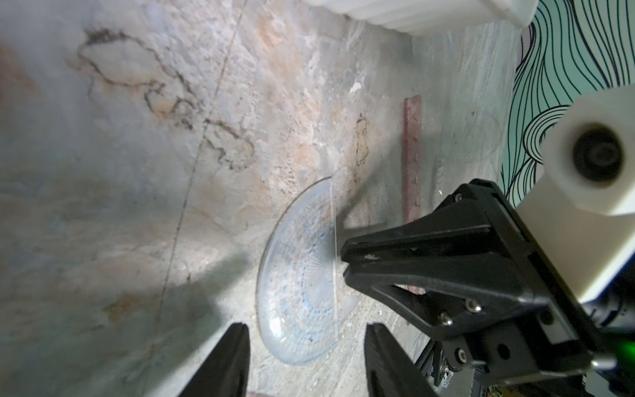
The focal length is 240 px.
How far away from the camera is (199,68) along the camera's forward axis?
0.265 ft

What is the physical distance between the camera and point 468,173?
1.152 ft

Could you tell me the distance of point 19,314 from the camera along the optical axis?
0.06 metres

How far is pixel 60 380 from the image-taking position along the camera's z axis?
66mm

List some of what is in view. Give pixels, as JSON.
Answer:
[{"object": "clear half-round protractor ruler", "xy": [298, 276]}]

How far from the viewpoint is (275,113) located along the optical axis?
10.5 cm

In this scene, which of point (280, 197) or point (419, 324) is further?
point (419, 324)

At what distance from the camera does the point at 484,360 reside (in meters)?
0.15

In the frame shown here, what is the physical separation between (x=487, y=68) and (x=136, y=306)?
44.1cm

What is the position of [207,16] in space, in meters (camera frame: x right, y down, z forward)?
(-0.037, -0.057, 0.080)

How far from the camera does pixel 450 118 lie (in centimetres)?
26.7

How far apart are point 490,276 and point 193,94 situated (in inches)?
6.01

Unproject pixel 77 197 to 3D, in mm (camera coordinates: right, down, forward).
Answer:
(-65, 0, 63)

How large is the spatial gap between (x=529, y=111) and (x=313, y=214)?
0.64 meters

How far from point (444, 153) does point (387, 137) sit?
0.414ft

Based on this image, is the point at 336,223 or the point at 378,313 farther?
the point at 378,313

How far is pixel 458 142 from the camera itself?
29.7 cm

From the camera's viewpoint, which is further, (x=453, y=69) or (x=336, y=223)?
(x=453, y=69)
